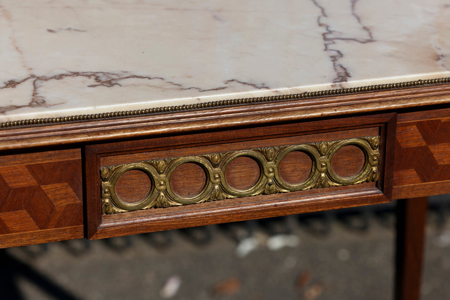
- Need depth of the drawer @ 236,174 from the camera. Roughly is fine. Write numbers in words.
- six hundred two millimetres
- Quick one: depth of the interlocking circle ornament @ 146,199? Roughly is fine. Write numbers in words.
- five hundred ninety millimetres
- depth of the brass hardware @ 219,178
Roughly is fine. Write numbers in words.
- five hundred ninety-five millimetres
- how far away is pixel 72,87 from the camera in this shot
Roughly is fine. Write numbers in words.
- five hundred fifty-four millimetres
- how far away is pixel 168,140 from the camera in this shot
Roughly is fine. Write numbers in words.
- five hundred sixty-nine millimetres
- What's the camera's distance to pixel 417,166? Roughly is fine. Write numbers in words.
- six hundred thirty-five millimetres
